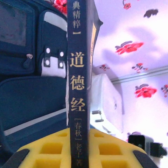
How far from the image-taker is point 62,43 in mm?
430

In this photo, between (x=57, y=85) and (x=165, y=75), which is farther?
(x=165, y=75)

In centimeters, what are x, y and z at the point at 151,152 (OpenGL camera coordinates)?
(11.4, -11.7, -23.7)

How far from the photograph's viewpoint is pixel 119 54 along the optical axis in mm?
657

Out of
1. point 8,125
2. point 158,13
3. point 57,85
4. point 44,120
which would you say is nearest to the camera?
point 8,125

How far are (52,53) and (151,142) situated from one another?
1.038ft

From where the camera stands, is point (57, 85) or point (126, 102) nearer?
point (57, 85)

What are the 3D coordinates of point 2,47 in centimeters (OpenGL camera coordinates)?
(-16.4, 7.3, -26.8)

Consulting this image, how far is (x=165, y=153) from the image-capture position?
0.787ft

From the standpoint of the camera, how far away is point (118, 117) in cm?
65.8

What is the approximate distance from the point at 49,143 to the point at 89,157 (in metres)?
0.023

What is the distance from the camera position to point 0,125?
23.4cm

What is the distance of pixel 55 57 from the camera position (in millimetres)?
404

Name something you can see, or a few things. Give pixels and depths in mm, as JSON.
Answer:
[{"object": "white case", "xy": [106, 104], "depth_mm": 571}, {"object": "backpack", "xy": [19, 101], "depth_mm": 275}]

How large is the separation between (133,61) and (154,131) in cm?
37.5

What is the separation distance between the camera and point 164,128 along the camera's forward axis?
27.62 inches

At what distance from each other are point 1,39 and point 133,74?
74.1cm

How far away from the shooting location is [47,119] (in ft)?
1.075
